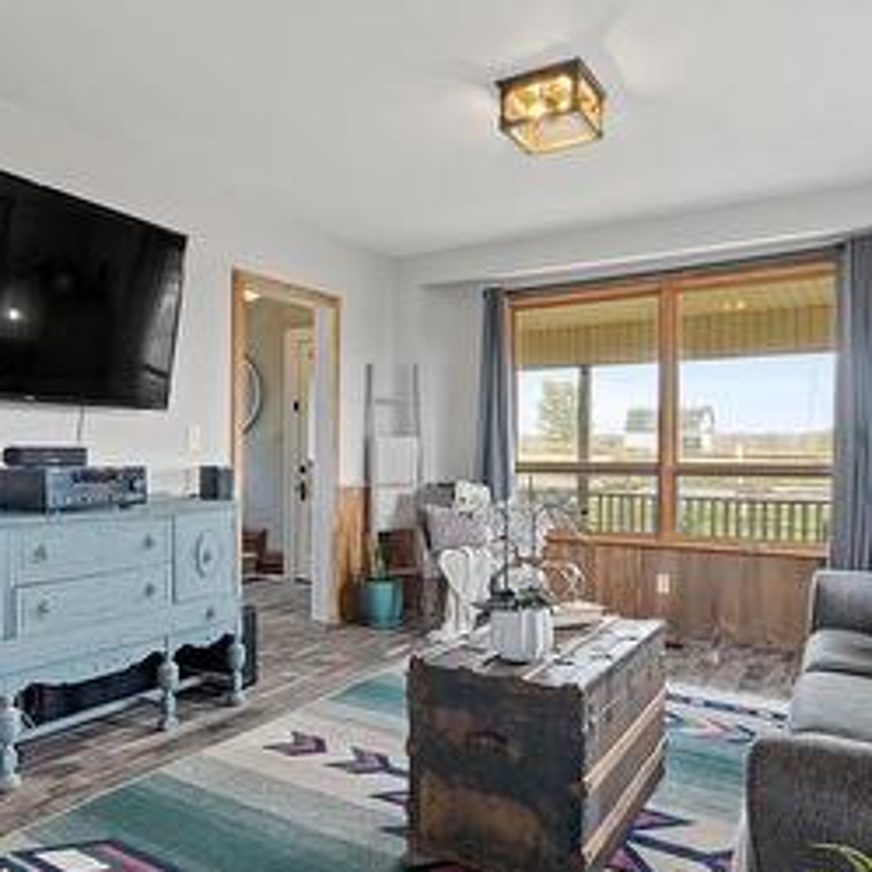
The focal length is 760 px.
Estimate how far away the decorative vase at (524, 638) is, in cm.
201.4
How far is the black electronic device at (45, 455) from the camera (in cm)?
280.7
